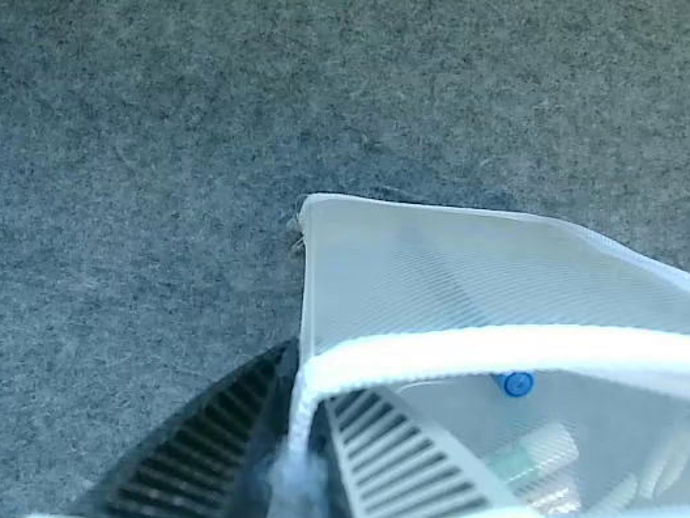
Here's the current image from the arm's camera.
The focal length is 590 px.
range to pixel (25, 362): 28.6 cm
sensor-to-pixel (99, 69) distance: 30.4 cm
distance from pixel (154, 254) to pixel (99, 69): 10.1 cm
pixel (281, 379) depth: 12.1 cm
